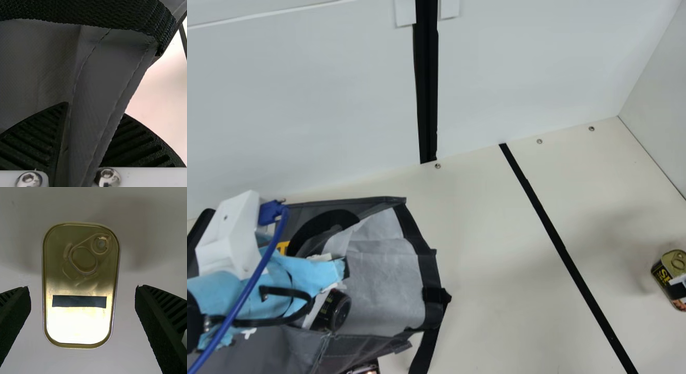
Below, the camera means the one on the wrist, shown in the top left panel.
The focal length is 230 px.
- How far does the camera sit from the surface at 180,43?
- Around 0.503 m.
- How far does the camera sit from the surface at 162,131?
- Around 0.454 m.
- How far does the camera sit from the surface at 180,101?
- Around 0.485 m.
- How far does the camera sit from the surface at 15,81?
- Around 0.240 m.
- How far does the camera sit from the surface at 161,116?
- Around 0.457 m.
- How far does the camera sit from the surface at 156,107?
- Around 0.453 m.
